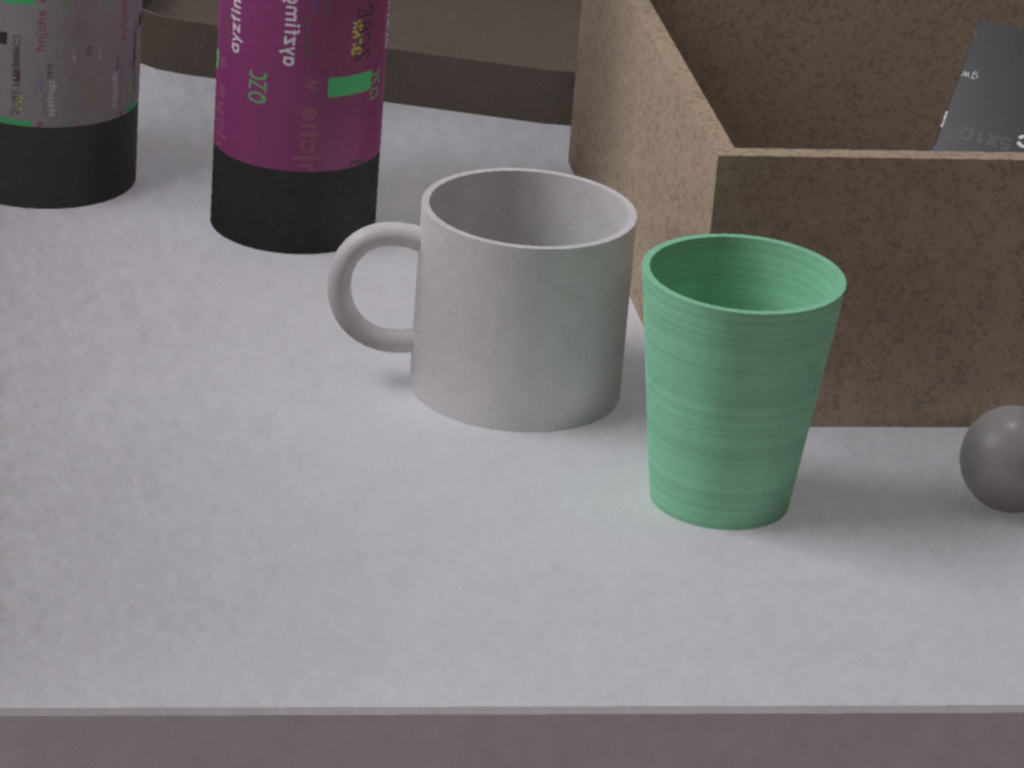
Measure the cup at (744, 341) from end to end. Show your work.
True span ≈ 11.7 cm
Endpoints: (744, 235), (744, 529)
Apparent span = 529 − 235 = 294 px
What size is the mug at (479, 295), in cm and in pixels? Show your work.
True span ≈ 12.4 cm
Endpoints: (327, 281), (627, 310)
Apparent span = √((627 − 327)² + (310 − 281)²) = 301 px
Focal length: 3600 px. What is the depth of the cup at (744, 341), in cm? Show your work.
Distance = focal length × true span / apparent span = 3600 × 11.7 / 294 = 143.3 cm
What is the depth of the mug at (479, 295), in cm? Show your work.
Distance = focal length × true span / apparent span = 3600 × 12.4 / 301 = 148.3 cm
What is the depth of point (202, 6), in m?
1.913
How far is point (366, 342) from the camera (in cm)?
148.8
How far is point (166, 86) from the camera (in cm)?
180.6
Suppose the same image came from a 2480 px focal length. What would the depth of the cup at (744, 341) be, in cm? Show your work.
Distance = focal length × true span / apparent span = 2480 × 11.7 / 294 = 98.7 cm
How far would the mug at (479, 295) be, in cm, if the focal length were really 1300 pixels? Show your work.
Distance = focal length × true span / apparent span = 1300 × 12.4 / 301 = 53.6 cm
